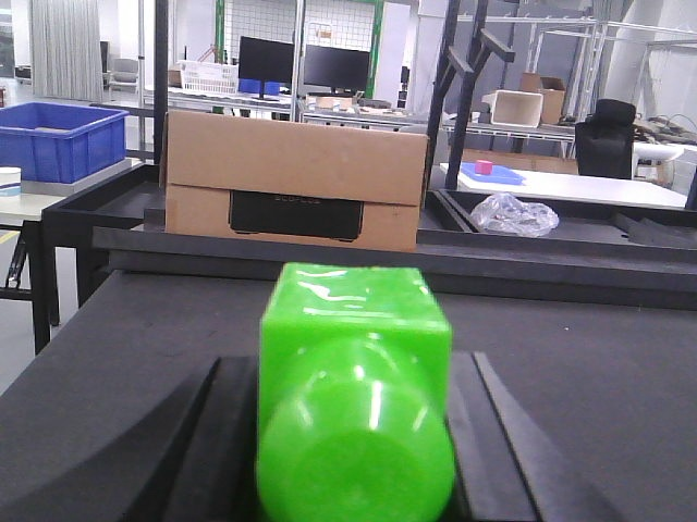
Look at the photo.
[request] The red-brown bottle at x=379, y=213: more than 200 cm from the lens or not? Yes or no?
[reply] red-brown bottle not visible
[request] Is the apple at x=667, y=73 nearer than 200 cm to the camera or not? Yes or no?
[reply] not visible
[request] the depth at the cardboard box at x=294, y=179 (cm)?
[reply] 93.5
[request] For this photo, is the point at x=230, y=158 or the point at x=404, y=420 closer to the camera?
[reply] point at x=404, y=420
